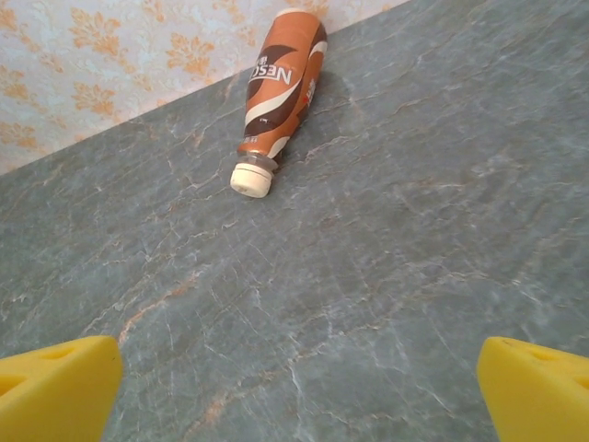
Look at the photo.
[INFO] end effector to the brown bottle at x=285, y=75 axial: 24.4 centimeters
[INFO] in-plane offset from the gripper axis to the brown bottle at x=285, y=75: left by 1.1 centimeters; up by 4.9 centimeters
